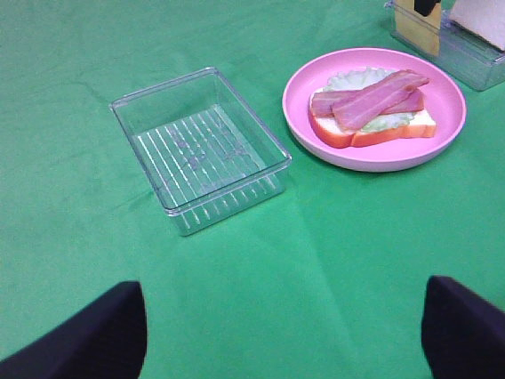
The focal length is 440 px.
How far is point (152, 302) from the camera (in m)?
0.390
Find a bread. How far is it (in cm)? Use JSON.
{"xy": [494, 20], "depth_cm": 61.3}
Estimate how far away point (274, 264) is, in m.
0.411
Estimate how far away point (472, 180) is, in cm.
47.2
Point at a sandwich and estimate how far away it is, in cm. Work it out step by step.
Pixel: (368, 107)
Endpoints: (308, 115), (423, 99)
Size in the image = √((423 - 308)² + (115 - 99)²) = 116 px
Physical size ≈ 13.5 cm
Distance from the camera = focal length × physical size / size in the image = 440 × 13.5 / 116 = 51.2 cm
